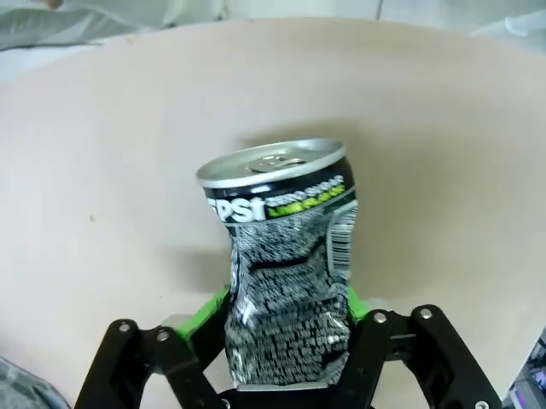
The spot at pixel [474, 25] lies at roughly 112 mm from the camera.
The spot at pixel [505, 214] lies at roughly 125 mm from the camera.
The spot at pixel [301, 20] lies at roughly 110 mm from the camera.
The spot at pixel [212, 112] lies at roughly 129 mm from the camera.
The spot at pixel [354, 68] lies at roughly 114 mm from the camera.
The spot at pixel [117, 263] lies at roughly 166 mm from the camera.
